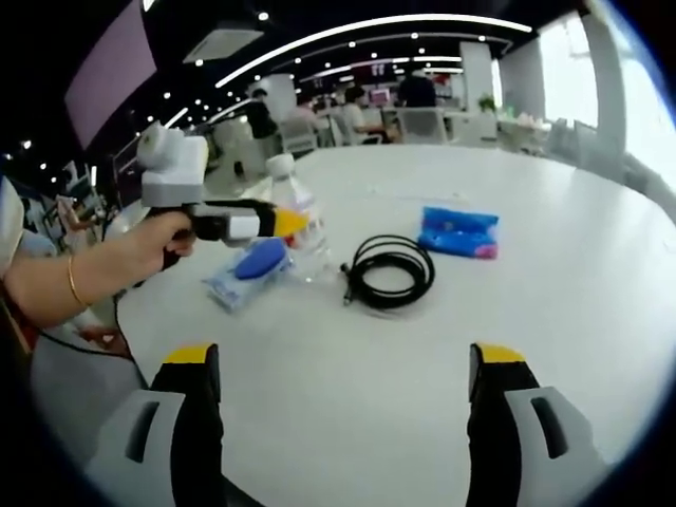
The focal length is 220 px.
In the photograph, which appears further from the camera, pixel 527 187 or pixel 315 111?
pixel 315 111

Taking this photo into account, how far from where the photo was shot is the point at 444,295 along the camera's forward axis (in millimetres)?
250

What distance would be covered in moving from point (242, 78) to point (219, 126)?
4.536 feet

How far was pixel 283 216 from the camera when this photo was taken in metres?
0.22

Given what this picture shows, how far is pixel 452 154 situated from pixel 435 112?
116.8cm

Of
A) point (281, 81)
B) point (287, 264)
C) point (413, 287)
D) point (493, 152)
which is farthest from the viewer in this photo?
point (281, 81)

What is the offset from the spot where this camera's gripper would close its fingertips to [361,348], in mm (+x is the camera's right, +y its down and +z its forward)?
(9, 48, 91)

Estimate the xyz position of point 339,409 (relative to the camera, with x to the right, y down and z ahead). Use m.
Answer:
(-0.002, 0.146, 0.166)

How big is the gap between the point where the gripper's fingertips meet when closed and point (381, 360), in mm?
97

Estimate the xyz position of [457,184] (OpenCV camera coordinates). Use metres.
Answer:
(0.293, -0.164, 0.498)

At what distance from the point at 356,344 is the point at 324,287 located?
0.329 feet

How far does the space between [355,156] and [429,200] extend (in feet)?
1.66

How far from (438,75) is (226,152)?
5.35 m

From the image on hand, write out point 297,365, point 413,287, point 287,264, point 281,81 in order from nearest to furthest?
point 297,365
point 413,287
point 287,264
point 281,81

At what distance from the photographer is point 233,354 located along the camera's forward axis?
0.23 m

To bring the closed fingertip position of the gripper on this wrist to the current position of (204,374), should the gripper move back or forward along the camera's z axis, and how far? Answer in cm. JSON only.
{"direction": "back", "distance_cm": 5.8}

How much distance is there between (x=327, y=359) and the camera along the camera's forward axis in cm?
21.3

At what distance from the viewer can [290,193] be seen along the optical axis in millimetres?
243

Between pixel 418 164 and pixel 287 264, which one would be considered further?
pixel 418 164

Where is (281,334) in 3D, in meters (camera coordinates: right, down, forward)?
(-0.073, 0.103, 0.249)

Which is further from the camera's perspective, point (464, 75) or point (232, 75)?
point (232, 75)

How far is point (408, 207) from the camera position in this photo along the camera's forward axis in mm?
440

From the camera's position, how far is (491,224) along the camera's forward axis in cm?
29.3

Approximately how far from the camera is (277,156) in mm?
235

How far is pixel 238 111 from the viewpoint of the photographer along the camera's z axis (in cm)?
439.2

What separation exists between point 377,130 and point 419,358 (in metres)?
2.59

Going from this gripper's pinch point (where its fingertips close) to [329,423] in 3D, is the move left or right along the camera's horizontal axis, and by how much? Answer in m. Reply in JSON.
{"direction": "left", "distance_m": 0.023}
